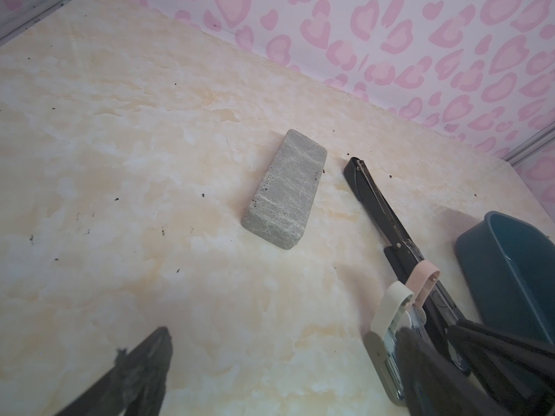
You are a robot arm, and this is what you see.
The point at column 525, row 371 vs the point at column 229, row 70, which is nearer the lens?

The point at column 525, row 371.

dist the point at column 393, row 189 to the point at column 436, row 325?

214 mm.

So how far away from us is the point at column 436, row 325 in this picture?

273 mm.

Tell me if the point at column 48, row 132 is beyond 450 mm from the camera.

No.

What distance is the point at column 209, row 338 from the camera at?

198 mm.

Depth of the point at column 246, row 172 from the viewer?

309 mm.

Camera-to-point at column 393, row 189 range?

412 mm.

